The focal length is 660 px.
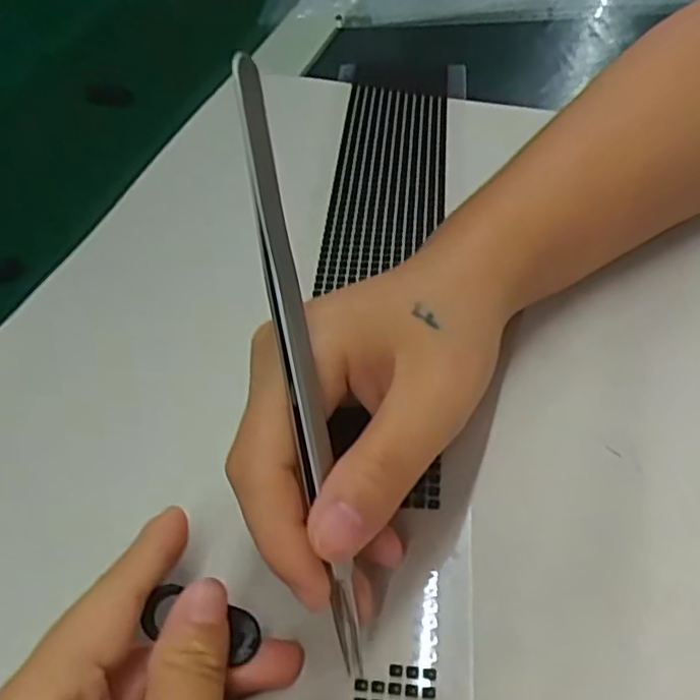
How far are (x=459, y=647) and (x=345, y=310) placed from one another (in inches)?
3.84

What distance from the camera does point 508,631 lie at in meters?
0.184

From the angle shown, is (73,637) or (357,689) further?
(357,689)

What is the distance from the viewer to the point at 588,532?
0.201m

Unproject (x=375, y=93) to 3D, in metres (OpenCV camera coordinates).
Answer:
(0.014, -0.143, 0.369)

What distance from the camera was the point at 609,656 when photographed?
17.8 centimetres

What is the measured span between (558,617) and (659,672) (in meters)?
0.028

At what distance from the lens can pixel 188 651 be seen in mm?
159

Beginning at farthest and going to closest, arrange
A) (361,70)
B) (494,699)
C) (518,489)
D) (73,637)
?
(361,70), (518,489), (494,699), (73,637)

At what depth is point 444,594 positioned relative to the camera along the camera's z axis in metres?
0.191

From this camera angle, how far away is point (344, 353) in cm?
17.0

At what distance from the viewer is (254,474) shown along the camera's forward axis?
0.156 metres

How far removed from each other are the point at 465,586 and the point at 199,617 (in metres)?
0.076

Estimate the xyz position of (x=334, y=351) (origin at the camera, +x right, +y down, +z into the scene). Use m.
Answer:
(-0.004, 0.000, 0.168)

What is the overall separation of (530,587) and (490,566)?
0.012 metres

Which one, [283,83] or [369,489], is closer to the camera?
[369,489]

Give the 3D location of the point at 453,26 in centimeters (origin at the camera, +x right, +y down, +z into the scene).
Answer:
(6.3, -19.8, 40.4)

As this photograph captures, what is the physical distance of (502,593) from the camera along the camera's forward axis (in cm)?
19.1

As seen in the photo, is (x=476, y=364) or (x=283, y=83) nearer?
(x=476, y=364)

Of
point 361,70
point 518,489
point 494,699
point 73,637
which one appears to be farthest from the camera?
point 361,70

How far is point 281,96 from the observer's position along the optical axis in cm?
40.2

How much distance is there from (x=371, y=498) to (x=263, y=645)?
0.190ft
